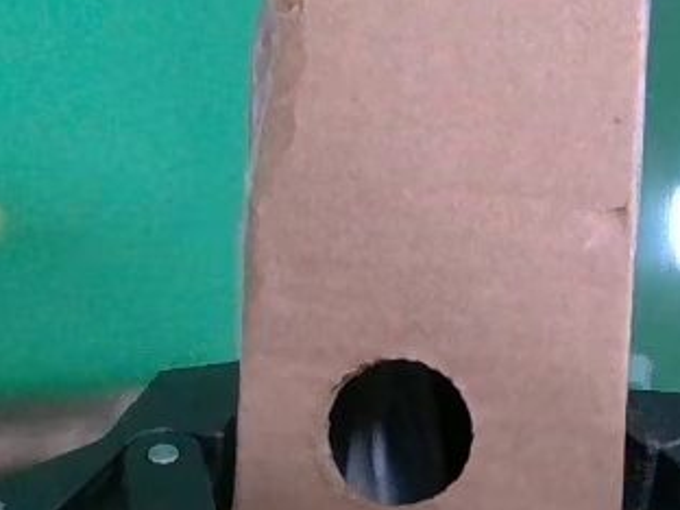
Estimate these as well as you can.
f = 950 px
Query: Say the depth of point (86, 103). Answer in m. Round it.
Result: 0.57
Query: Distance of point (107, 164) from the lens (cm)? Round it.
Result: 57
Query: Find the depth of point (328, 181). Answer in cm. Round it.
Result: 12
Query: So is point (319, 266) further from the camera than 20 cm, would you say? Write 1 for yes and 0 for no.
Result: 0
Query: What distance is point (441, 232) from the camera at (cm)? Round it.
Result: 12
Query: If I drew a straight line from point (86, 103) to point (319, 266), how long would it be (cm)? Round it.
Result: 48
